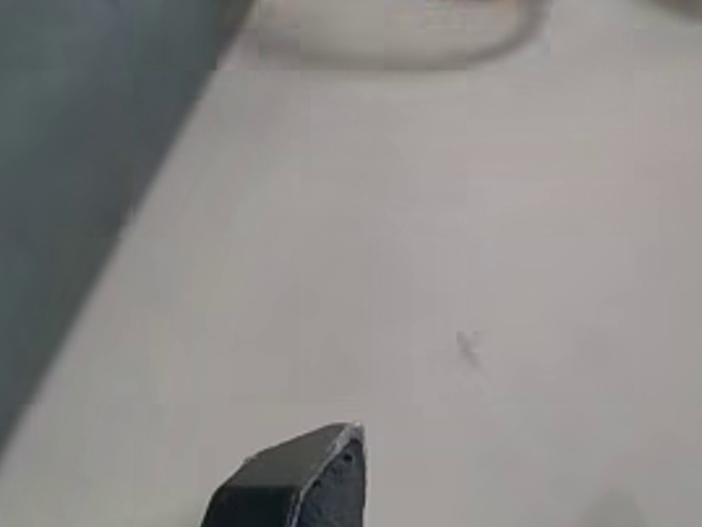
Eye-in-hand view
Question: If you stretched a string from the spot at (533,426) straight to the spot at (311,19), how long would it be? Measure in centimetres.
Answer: 8.4 centimeters

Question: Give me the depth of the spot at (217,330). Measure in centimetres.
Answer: 14.0 centimeters

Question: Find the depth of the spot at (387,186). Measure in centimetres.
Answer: 15.2 centimeters

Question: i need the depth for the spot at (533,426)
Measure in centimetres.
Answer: 12.4 centimeters

